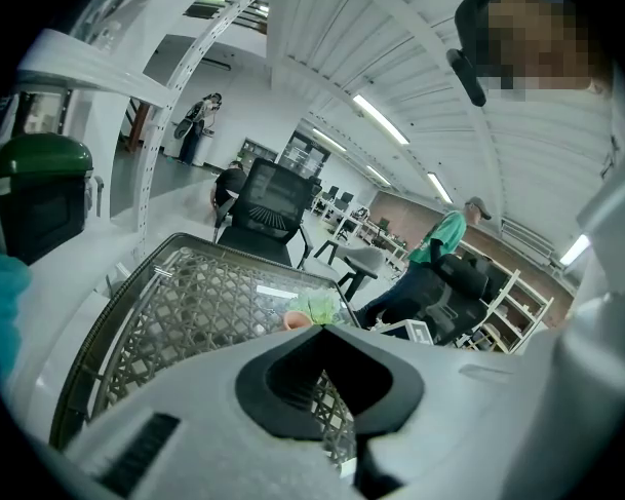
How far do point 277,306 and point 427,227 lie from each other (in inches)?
189.09

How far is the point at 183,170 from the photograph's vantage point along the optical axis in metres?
2.167

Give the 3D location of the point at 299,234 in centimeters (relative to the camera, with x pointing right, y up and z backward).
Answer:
(-26.3, 30.4, -302.1)

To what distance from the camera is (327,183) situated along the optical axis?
4796 millimetres

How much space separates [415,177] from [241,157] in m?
4.654

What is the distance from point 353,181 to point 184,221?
4.815 m

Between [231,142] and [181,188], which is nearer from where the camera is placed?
[181,188]

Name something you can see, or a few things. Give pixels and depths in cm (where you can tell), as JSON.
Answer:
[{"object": "vase", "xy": [295, 320], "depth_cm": 21.5}, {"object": "green shirt", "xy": [448, 237]}]

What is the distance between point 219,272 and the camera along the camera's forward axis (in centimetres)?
38.7

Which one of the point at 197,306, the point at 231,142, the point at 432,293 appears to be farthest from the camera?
the point at 231,142

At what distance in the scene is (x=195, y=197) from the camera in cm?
171.8

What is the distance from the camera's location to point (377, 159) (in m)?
4.312

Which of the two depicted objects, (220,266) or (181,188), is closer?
(220,266)

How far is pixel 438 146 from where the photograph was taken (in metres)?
1.985

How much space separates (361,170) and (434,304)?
506.3cm

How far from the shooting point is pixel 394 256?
14.487 feet

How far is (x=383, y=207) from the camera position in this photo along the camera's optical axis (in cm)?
482.1

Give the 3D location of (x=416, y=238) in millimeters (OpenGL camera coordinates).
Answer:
(2959, 326, -3902)
